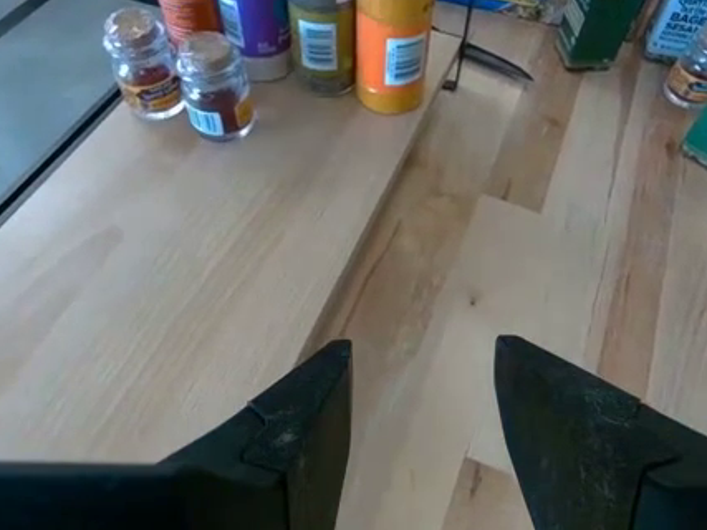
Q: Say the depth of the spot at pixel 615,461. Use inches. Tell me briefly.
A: 2.4 inches or so.
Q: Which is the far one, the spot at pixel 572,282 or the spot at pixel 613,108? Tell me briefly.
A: The spot at pixel 613,108 is farther.
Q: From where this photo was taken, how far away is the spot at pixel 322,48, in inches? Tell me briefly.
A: 13.4 inches.
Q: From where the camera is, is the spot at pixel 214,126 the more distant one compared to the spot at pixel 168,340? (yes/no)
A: yes
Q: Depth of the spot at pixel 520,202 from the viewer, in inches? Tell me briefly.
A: That's 15.0 inches.
